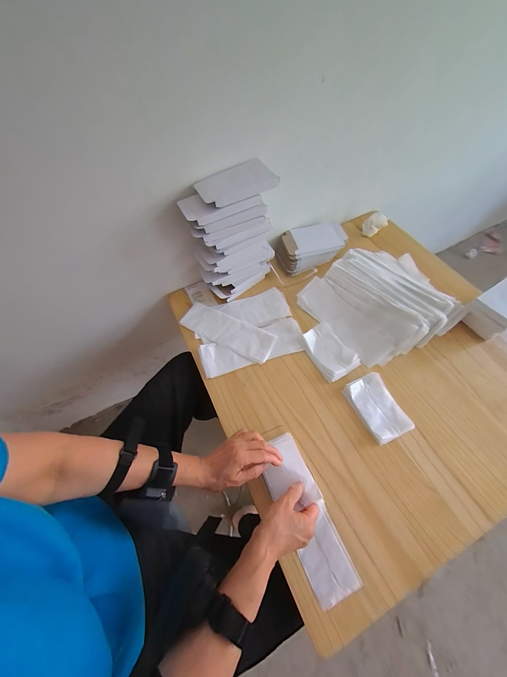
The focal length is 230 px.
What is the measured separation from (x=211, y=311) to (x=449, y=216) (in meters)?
1.157

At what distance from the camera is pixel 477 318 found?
1.679 feet

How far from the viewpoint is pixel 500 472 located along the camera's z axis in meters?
0.418

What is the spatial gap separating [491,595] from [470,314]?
82.0 centimetres

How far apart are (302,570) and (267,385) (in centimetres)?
31.8

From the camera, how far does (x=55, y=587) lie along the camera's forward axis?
0.231 meters

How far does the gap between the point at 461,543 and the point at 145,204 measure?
0.816 m

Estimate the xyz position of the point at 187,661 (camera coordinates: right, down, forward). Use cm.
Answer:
(-6.7, 32.8, 23.5)

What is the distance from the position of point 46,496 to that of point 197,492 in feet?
2.161

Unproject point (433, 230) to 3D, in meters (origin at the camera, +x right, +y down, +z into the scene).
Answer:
(0.822, -0.493, 1.053)

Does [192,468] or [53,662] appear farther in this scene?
[192,468]

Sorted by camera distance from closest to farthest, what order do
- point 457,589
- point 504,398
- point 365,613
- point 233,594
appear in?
point 233,594, point 365,613, point 504,398, point 457,589

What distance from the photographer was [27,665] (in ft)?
0.607

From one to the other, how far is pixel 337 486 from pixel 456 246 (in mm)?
1427

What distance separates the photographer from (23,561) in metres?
0.213

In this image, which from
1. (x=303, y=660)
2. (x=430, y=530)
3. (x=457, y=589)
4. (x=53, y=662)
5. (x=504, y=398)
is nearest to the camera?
(x=53, y=662)

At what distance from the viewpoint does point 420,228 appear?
3.360 ft

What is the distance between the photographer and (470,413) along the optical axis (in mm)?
478

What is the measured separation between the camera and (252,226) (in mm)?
493

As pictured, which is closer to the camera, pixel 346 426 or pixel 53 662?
pixel 53 662

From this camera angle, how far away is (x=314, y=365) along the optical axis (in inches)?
21.45

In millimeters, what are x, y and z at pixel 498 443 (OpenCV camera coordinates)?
(470, 202, 442)

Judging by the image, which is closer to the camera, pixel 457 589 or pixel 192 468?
pixel 192 468
